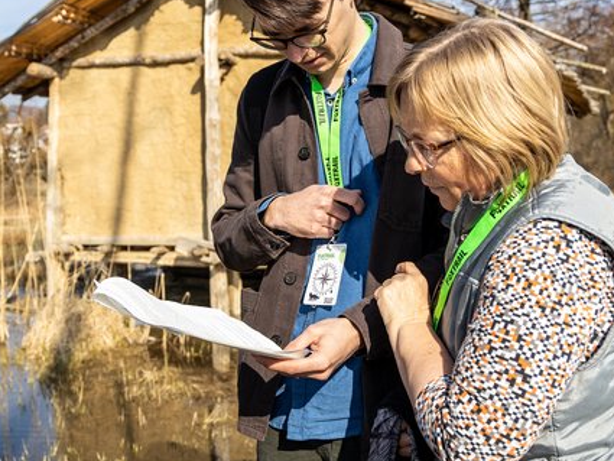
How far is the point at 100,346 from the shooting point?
8655 mm

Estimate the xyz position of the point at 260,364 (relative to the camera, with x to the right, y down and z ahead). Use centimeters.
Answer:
(-12, 35, 212)

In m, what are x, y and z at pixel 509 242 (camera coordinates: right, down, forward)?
(0.35, 0.02, 1.46)

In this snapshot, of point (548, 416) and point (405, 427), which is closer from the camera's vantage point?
point (548, 416)

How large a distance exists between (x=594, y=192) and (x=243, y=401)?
110cm

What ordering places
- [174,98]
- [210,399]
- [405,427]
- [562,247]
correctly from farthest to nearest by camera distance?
1. [174,98]
2. [210,399]
3. [405,427]
4. [562,247]

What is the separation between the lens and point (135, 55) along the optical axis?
8759 millimetres

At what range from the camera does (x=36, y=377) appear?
7.80 meters

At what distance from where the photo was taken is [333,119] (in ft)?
7.16

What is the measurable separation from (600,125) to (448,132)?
103 ft

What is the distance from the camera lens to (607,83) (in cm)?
3082

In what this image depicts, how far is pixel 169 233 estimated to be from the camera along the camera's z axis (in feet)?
28.9

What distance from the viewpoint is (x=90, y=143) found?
9045mm

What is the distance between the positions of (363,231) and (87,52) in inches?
300

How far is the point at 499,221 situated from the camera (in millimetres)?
1554

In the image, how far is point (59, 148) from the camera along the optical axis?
916 cm

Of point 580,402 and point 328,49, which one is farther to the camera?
point 328,49

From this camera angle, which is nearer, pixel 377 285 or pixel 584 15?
pixel 377 285

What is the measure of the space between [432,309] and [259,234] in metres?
0.51

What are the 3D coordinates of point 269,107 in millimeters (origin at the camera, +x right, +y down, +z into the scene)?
(-105, -344, 2237)

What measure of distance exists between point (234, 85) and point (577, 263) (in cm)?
728

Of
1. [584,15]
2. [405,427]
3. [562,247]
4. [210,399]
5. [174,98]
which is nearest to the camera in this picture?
[562,247]

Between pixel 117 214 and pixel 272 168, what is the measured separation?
7060 mm
